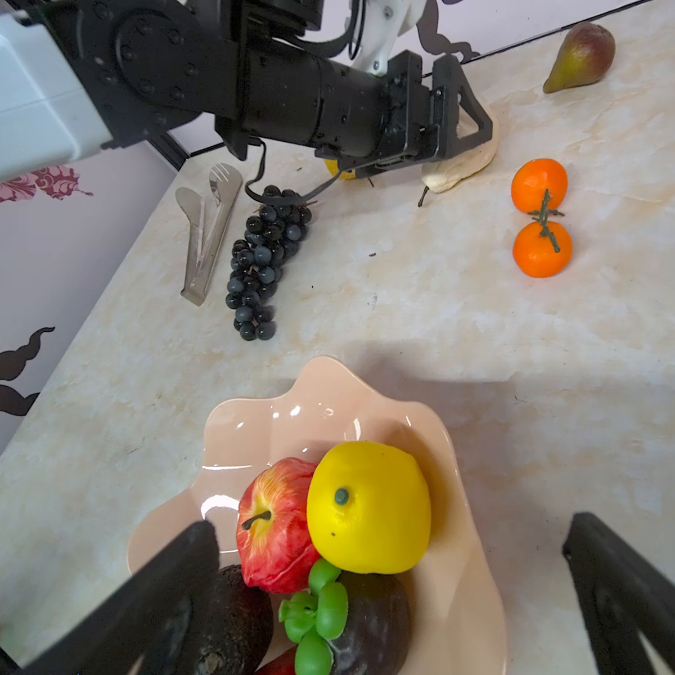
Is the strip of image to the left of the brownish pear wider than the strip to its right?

yes

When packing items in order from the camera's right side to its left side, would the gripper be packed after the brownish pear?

yes

